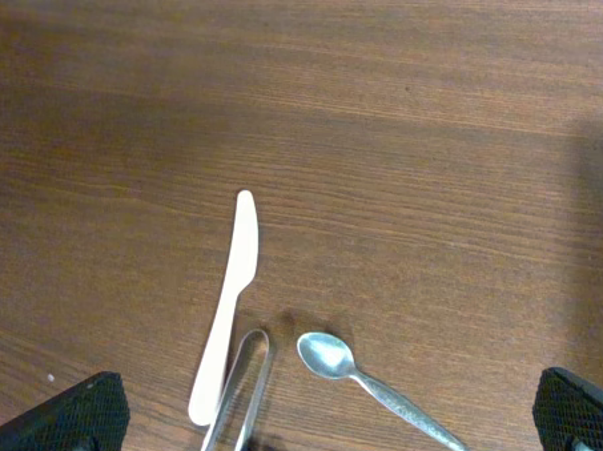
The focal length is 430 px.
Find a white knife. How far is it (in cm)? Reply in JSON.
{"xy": [206, 390], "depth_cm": 31.3}
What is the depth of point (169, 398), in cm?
31.7
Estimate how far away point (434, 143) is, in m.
0.35
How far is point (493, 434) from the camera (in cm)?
28.4
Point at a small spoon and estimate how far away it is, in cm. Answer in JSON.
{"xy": [325, 353], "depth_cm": 30.8}
